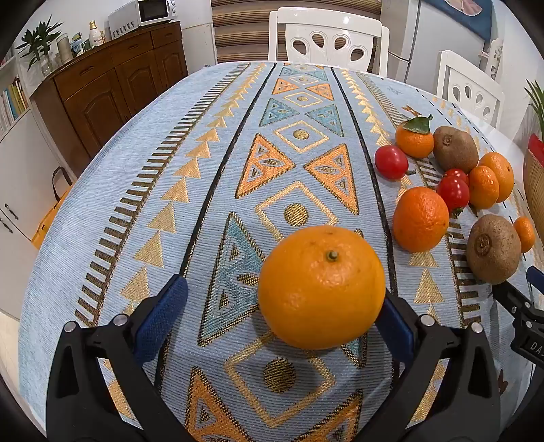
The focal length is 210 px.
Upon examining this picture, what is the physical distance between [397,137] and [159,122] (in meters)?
0.295

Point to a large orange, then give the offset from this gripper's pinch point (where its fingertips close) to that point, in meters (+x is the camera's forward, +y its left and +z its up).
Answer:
(321, 287), offset (-0.064, -0.017, 0.011)

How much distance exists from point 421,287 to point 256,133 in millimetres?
199

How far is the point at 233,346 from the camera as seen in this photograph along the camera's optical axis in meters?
0.094

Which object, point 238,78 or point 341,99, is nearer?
point 341,99

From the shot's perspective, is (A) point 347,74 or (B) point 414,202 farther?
(A) point 347,74

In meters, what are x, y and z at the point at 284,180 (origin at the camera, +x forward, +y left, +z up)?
(0.162, -0.010, 0.029)

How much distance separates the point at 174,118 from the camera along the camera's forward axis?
9.39 inches

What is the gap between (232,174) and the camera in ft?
0.547

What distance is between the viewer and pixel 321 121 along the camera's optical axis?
219 mm

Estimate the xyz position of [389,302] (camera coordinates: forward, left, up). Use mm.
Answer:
(79, -53, -38)

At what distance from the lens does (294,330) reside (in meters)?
0.068

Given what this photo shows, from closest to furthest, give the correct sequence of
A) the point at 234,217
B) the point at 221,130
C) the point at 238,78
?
the point at 234,217 < the point at 221,130 < the point at 238,78

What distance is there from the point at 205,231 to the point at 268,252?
4.5 centimetres

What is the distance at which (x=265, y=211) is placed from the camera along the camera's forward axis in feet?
0.473

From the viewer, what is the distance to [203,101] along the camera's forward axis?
0.871 feet

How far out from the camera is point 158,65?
0.982 meters

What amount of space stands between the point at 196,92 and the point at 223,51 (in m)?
1.605
